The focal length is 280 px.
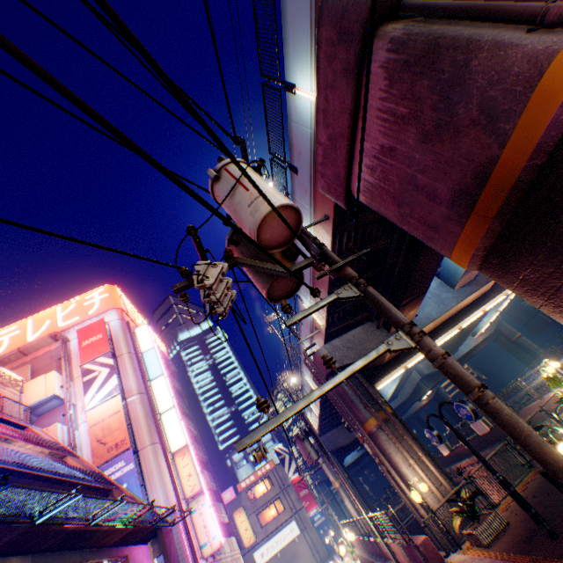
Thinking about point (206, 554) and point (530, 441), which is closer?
point (530, 441)

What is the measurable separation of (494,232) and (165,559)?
61.4ft

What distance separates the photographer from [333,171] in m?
6.97

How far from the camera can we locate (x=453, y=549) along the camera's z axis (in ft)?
33.0

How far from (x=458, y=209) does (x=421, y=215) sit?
745 millimetres

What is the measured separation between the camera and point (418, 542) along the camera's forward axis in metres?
10.1

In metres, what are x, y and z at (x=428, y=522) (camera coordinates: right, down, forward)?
(5.54, 9.08, 10.59)

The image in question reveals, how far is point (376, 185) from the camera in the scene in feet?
19.8

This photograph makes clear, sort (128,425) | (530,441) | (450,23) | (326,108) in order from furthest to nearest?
1. (128,425)
2. (326,108)
3. (450,23)
4. (530,441)

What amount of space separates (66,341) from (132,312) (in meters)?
8.37

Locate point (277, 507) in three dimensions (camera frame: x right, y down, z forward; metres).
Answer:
(-0.54, 30.81, 38.44)

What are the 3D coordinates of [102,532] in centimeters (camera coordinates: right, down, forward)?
(-670, 940, 1054)

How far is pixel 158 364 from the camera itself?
89.5ft

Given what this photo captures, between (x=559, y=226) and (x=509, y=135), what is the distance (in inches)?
53.5

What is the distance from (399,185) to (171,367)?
4093cm

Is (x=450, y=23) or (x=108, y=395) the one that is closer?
(x=450, y=23)

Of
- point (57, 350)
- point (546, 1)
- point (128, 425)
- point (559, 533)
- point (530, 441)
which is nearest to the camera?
point (530, 441)

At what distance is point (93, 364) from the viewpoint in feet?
81.6

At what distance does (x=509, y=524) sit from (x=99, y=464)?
79.3 feet

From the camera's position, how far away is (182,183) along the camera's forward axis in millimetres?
1695

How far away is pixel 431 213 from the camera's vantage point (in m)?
5.18

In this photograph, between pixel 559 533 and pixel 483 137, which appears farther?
pixel 559 533

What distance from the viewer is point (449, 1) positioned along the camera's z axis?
407 cm
